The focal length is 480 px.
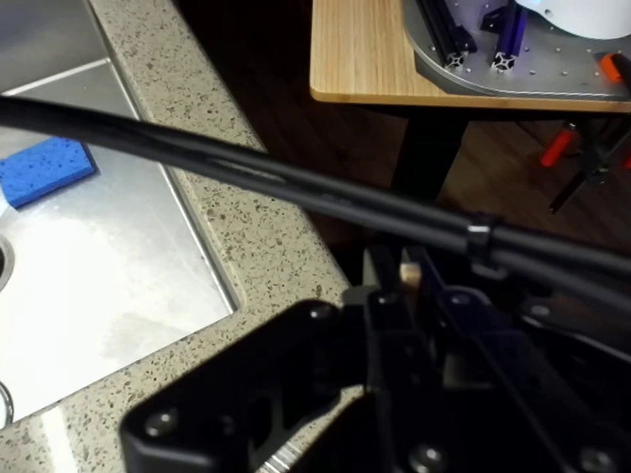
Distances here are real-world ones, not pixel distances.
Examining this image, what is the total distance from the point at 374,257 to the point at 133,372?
0.294 m

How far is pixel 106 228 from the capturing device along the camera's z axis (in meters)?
0.616

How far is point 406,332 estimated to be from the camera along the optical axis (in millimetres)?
105

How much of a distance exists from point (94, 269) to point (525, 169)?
1327 millimetres

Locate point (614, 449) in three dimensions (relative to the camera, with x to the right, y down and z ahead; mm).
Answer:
(44, 31, 71)

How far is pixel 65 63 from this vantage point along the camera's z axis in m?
0.718

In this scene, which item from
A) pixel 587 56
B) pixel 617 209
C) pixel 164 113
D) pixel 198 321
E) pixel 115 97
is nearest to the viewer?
pixel 164 113

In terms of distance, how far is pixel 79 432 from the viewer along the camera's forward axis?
36.0 cm

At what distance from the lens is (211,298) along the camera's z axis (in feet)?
1.883

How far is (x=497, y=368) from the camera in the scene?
0.093 metres

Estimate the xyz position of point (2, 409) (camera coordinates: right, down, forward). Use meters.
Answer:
(-0.332, 0.184, 0.509)

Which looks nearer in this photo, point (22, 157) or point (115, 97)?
point (22, 157)

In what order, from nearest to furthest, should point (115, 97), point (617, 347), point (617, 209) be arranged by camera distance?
point (617, 347) → point (115, 97) → point (617, 209)

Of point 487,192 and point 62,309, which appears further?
point 487,192

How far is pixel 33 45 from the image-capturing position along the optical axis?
0.673 meters

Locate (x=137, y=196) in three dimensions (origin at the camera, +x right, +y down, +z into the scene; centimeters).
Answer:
(-23.5, -5.3, 63.5)

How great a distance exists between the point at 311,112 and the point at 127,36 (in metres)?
1.077

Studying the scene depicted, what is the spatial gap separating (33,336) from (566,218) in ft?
4.570

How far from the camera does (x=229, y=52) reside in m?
1.717

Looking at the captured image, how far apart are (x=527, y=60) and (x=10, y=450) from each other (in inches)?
26.21

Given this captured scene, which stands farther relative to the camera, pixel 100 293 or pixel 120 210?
pixel 120 210

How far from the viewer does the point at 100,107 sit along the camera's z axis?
2.302ft

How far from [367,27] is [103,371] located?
535 millimetres
